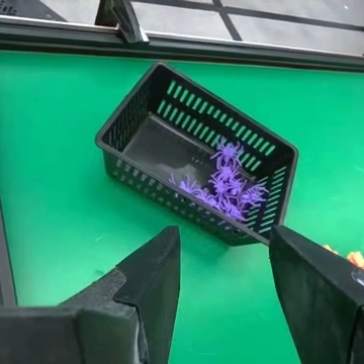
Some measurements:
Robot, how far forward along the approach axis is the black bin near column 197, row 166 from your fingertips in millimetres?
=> 204 mm
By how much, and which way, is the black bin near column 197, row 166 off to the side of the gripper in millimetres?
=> 9 mm left
